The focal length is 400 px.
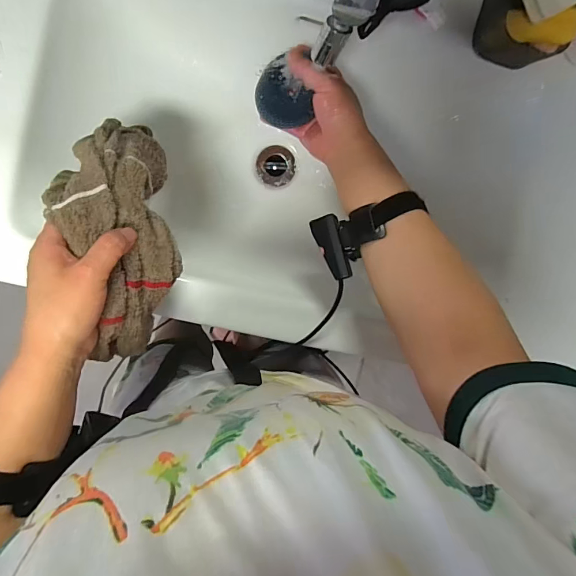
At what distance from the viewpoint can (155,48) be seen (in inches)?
18.69

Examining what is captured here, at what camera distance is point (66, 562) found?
179mm

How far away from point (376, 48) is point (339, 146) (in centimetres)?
18.3

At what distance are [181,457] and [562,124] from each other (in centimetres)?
62.4

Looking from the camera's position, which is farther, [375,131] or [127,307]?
[375,131]

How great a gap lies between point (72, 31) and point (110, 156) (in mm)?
225

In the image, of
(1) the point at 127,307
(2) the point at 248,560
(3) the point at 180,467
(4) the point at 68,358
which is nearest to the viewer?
(2) the point at 248,560

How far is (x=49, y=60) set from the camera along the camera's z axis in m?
0.41

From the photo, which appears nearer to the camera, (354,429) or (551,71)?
(354,429)

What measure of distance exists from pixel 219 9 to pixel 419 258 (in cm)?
40.3

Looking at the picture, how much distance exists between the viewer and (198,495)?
0.671 ft

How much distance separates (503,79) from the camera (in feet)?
1.87

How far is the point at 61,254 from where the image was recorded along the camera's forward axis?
0.966ft

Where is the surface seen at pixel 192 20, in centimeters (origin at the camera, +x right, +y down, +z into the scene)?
(-12.2, -34.5, 47.3)

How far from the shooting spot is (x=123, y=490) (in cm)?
20.7

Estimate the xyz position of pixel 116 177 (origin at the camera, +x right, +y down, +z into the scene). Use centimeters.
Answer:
(-14.6, -9.5, 32.1)

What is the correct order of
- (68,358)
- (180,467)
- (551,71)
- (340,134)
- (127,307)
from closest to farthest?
1. (180,467)
2. (68,358)
3. (127,307)
4. (340,134)
5. (551,71)

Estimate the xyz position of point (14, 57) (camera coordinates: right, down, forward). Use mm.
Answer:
(-300, -252, 390)

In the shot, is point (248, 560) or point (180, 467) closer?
point (248, 560)

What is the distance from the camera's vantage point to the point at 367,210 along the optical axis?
38.8cm

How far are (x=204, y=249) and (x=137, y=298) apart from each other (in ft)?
0.70

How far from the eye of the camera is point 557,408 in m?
0.25

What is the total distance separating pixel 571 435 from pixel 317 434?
0.13 m
